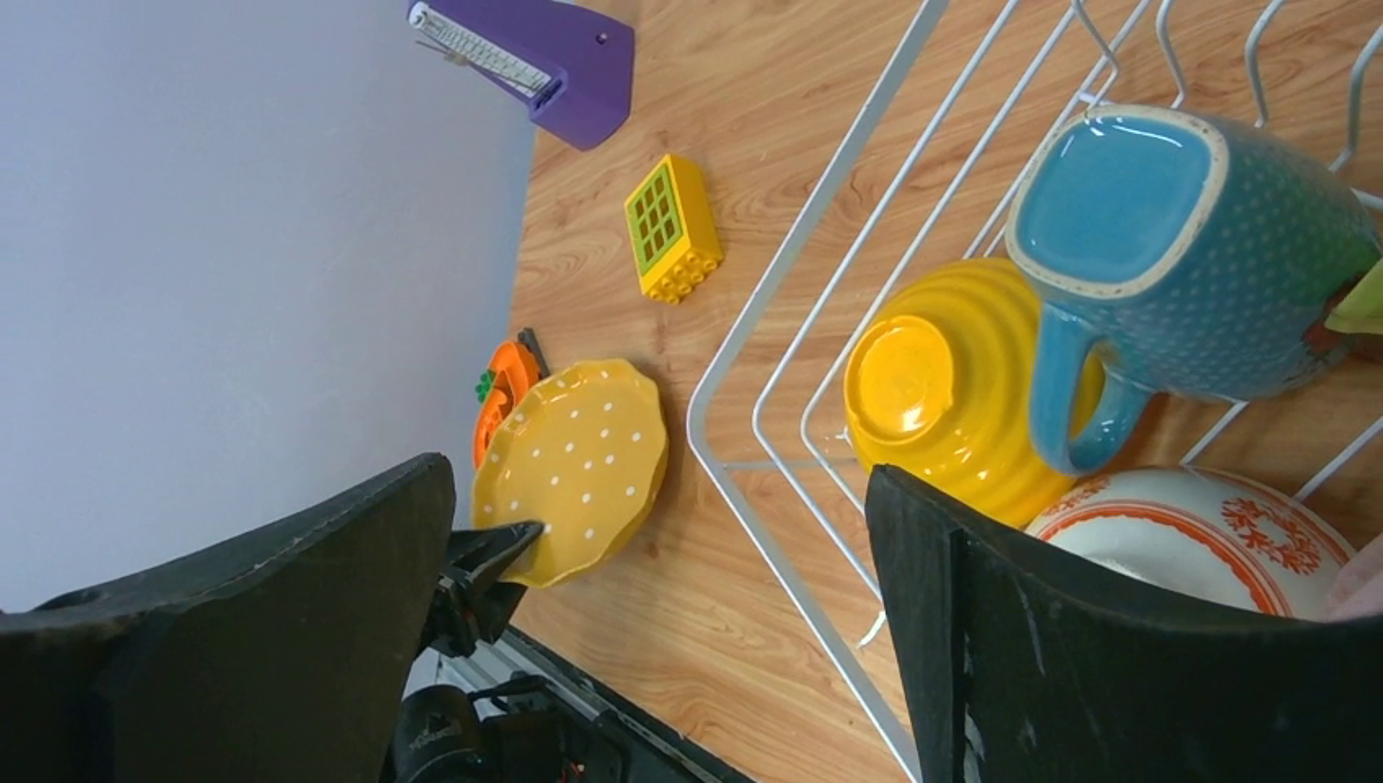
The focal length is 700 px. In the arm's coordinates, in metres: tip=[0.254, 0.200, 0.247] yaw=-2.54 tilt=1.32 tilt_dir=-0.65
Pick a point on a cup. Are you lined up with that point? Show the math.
Cup: at (1193, 240)
Going straight down, the gripper lands at: (1114, 529)
Error right in the picture ≈ 0.078 m
Error up in the picture ≈ 0.056 m
Picture right, in the arm's axes = (cos(yaw), sin(yaw)) = (cos(-2.54), sin(-2.54)) = (-0.824, -0.566)
Picture up, in the arm's axes = (-sin(yaw), cos(yaw)) = (0.566, -0.824)
Move = error right * picture right + error up * picture up = 0.078 * (-0.824, -0.566) + 0.056 * (0.566, -0.824) = (-0.033, -0.090) m
Goal = tip + move = (0.254, 0.200) + (-0.033, -0.090) = (0.221, 0.110) m
Distance to move = sqrt((-0.033)^2 + (-0.090)^2) = 0.096 m
Lined up (within 0.02 m)? 0.096 >= 0.02, so no
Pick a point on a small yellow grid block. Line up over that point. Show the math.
Small yellow grid block: at (679, 253)
Going straight down, the gripper lands at: (1114, 529)
Error right in the picture ≈ -0.246 m
Error up in the picture ≈ 0.216 m
Picture right, in the arm's axes = (cos(yaw), sin(yaw)) = (cos(-2.54), sin(-2.54)) = (-0.824, -0.566)
Picture up, in the arm's axes = (-sin(yaw), cos(yaw)) = (0.566, -0.824)
Move = error right * picture right + error up * picture up = -0.246 * (-0.824, -0.566) + 0.216 * (0.566, -0.824) = (0.325, -0.039) m
Goal = tip + move = (0.254, 0.200) + (0.325, -0.039) = (0.579, 0.161) m
Distance to move = sqrt(0.325^2 + (-0.039)^2) = 0.327 m
Lined up to begin with (within 0.02 m)? 0.327 >= 0.02, so no
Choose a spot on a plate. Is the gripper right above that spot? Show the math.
Plate: at (568, 473)
Going straight down, the gripper lands at: (1114, 529)
Error right in the picture ≈ -0.389 m
Error up in the picture ≈ 0.074 m
Picture right, in the arm's axes = (cos(yaw), sin(yaw)) = (cos(-2.54), sin(-2.54)) = (-0.824, -0.566)
Picture up, in the arm's axes = (-sin(yaw), cos(yaw)) = (0.566, -0.824)
Move = error right * picture right + error up * picture up = -0.389 * (-0.824, -0.566) + 0.074 * (0.566, -0.824) = (0.362, 0.159) m
Goal = tip + move = (0.254, 0.200) + (0.362, 0.159) = (0.616, 0.359) m
Distance to move = sqrt(0.362^2 + 0.159^2) = 0.395 m
Lined up (within 0.02 m)? 0.395 >= 0.02, so no
